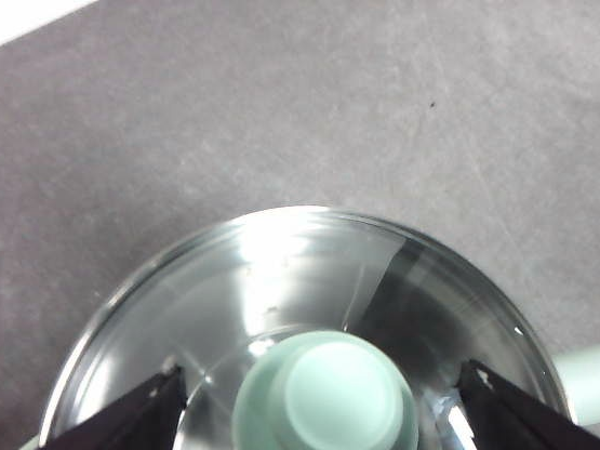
Question: My fingers vs the lid at <268, 276>: how far apart, left to right, in millimeters?
Answer: 22 mm left or so.

Question: How far does the TCP still need to travel forward to reach the level of the lid at <268, 276>, in millimeters?
Answer: Roughly 69 mm.

